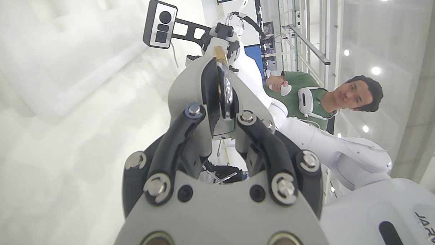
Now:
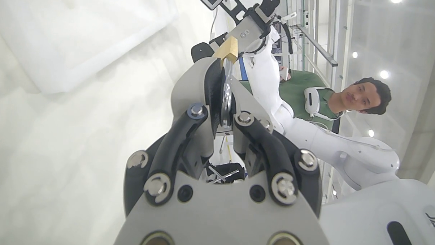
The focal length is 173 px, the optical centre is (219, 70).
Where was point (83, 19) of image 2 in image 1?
[74, 40]
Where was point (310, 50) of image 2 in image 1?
[303, 49]
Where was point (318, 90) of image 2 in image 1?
[311, 90]
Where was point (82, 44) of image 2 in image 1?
[74, 65]
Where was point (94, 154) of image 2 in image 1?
[91, 171]
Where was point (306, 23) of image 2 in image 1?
[298, 23]
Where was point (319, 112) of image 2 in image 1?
[313, 112]
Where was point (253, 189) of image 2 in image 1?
on the gripper
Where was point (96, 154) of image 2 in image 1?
[92, 171]
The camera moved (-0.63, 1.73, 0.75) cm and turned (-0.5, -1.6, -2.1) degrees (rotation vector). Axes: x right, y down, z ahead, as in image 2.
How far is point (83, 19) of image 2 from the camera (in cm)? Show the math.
In image 1: (74, 40)
Lens distortion: too large to triangulate
Depth: about 21.7 cm
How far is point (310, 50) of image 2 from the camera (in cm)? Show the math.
In image 1: (303, 49)
Lens distortion: small
Corrected for the turn = (303, 49) rotated by (0.5, 1.6, 2.1) degrees = (310, 50)
Shift in x = 310 - 310 = 0 px, too small to triangulate
Depth: about 502.4 cm
